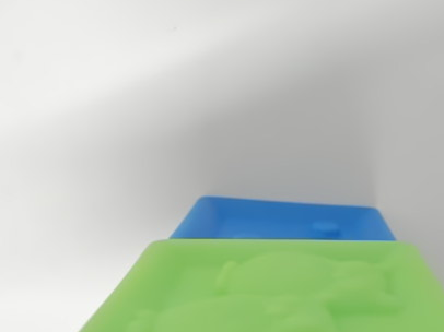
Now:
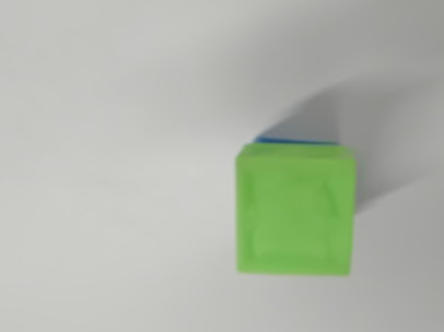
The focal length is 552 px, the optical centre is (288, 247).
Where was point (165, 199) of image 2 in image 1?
[19, 322]
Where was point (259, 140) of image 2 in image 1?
[209, 204]
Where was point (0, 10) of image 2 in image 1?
out of view
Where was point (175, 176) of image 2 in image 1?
[36, 277]
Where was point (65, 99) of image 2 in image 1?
out of view
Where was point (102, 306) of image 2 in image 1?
out of view
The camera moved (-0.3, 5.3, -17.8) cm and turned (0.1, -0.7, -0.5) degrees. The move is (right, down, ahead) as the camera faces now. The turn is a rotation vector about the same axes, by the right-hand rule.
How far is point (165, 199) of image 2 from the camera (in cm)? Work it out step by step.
Match in image 1: (19, 322)
Lens distortion: small
With the camera's turn undone = (19, 322) rotated by (-0.1, 0.7, 0.5) degrees = (27, 320)
Disparity in x = 27 - 165 = -138 px
Pixels from centre = 27 - 288 = -261 px
Depth = (focal length × move right - pixels from centre × move ahead) / disparity = (552 × (-0.3) - (-261) × (-17.8)) / (-138) = (-165.6 - 4645.8) / (-138) = -4811.4 / (-138) = 34.9 cm
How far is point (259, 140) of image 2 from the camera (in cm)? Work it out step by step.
Match in image 1: (209, 204)
Lens distortion: small
With the camera's turn undone = (209, 204) rotated by (-0.1, 0.7, 0.5) degrees = (216, 204)
Disparity in y = 204 - 140 = 64 px
Pixels from centre = 204 - 247 = -43 px
Depth = (focal length × move down - pixels from centre × move ahead) / disparity = (552 × 5.3 - (-43) × (-17.8)) / 64 = (2925.6 - 765.4) / 64 = 2160.2 / 64 = 33.8 cm
